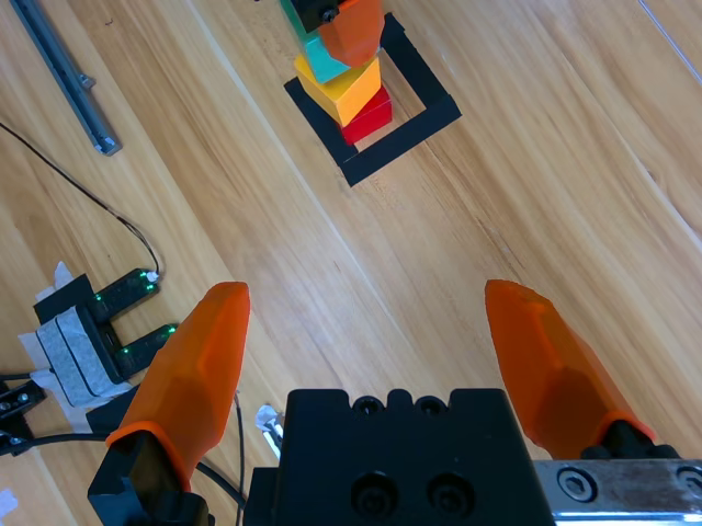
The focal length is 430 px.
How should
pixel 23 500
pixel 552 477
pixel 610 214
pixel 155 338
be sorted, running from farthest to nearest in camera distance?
1. pixel 23 500
2. pixel 155 338
3. pixel 610 214
4. pixel 552 477

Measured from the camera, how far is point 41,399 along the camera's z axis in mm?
361

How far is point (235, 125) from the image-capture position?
13.86 inches

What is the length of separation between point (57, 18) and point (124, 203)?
17.8 cm

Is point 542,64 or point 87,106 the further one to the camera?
point 87,106

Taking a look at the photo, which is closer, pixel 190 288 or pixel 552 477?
pixel 552 477

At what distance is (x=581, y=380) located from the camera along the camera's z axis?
9.9 cm

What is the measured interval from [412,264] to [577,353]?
230mm

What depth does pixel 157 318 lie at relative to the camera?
35.4cm

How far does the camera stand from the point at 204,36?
0.36 metres

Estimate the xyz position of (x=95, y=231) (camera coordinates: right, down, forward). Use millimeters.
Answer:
(-217, -34, 363)

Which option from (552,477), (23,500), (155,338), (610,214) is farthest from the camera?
(23,500)

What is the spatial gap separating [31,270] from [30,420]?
12.9cm

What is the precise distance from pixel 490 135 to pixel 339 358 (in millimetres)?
209

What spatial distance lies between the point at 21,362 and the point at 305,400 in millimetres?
401

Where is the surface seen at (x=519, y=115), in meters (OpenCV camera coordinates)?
(0.129, -0.120, 0.326)

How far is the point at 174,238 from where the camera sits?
13.97 inches

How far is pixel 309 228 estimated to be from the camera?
1.124 ft

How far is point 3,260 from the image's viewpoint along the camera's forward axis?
1.218 feet

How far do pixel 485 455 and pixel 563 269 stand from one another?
11.27 inches

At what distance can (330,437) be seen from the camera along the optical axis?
73 millimetres

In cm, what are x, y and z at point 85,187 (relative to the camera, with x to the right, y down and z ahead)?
(-22.8, -7.2, 36.5)

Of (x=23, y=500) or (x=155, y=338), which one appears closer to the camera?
(x=155, y=338)
